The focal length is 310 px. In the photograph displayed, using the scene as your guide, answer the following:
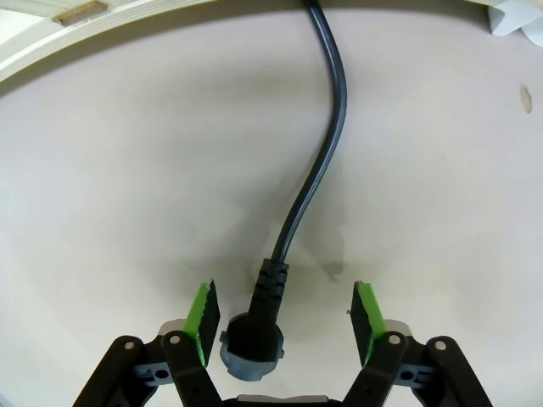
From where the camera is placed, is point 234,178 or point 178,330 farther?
point 234,178

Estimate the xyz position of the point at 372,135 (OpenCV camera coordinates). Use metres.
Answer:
(0.048, -0.037, 0.141)

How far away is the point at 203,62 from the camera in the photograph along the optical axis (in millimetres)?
134

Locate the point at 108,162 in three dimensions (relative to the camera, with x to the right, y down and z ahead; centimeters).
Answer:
(-9.2, -2.8, 15.3)

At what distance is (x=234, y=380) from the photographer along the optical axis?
0.20 meters

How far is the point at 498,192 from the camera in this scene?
14.4 cm

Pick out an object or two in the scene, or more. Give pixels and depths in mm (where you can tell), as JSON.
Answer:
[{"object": "cable", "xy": [337, 126]}, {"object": "wooden shelf", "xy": [50, 34], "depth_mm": 80}, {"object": "plug", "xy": [252, 343], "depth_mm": 134}]

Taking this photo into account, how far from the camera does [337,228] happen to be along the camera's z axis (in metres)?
0.16

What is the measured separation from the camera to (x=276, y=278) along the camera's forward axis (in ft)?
0.46

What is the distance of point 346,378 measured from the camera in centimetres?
19.2

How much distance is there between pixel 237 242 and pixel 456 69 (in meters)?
0.15

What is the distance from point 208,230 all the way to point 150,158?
0.162 feet

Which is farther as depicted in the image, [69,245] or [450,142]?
[69,245]

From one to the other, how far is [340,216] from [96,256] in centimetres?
15.2

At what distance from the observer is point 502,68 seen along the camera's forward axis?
121mm

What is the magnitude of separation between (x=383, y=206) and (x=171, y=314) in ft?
0.47

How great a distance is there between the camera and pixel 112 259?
6.81 inches

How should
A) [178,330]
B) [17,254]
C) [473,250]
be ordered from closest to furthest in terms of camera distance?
[178,330], [473,250], [17,254]
